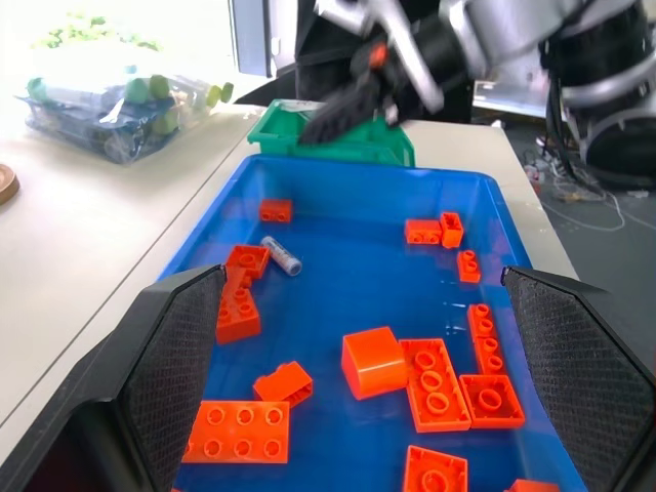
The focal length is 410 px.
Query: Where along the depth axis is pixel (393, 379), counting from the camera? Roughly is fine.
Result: 9 in.
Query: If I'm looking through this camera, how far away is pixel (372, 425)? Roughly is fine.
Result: 9 in.
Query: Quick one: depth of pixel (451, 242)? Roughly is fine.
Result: 14 in.
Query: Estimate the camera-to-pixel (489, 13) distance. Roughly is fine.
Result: 9 in.
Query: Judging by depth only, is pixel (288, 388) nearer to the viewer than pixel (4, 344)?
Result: Yes.
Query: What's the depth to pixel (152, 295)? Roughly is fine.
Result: 3 in.
